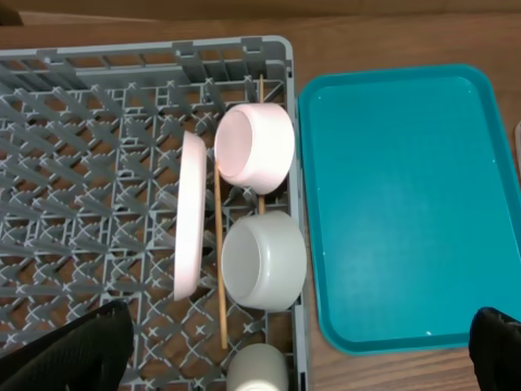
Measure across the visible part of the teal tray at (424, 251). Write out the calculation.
True size ≈ 41.3 cm
Edges: (408, 68), (438, 348)
Apparent size = √((438 − 408)² + (348 − 68)²) = 282 px
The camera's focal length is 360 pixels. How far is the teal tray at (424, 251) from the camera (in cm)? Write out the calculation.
Distance = focal length × true size ÷ apparent size = 360 × 41.3 ÷ 282 = 52.7 cm
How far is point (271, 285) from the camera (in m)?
0.368
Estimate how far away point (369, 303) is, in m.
0.474
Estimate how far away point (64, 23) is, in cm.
63.3
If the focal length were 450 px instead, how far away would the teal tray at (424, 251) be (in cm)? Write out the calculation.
Distance = focal length × true size ÷ apparent size = 450 × 41.3 ÷ 282 = 65.9 cm
